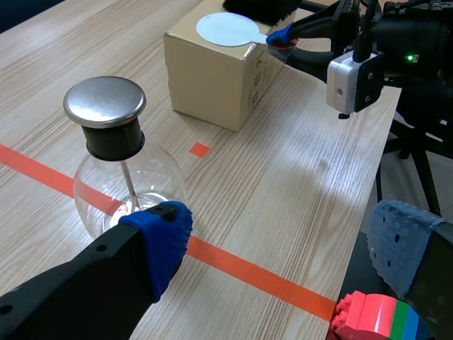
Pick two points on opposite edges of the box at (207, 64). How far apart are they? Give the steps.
Real size ≈ 13.1 cm
Opposite edges: (173, 26), (250, 111)
Size in pixels = sqrt((250 - 173)^2 + (111 - 26)^2) = 115 px
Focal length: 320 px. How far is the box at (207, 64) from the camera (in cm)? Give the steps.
Depth = focal length * real size / size in pixels = 320 * 13.1 / 115 = 36.5 cm
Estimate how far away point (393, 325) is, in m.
0.247
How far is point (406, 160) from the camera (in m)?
1.373
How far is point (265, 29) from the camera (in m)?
0.367
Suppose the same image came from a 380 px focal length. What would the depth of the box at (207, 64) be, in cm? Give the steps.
Depth = focal length * real size / size in pixels = 380 * 13.1 / 115 = 43.3 cm
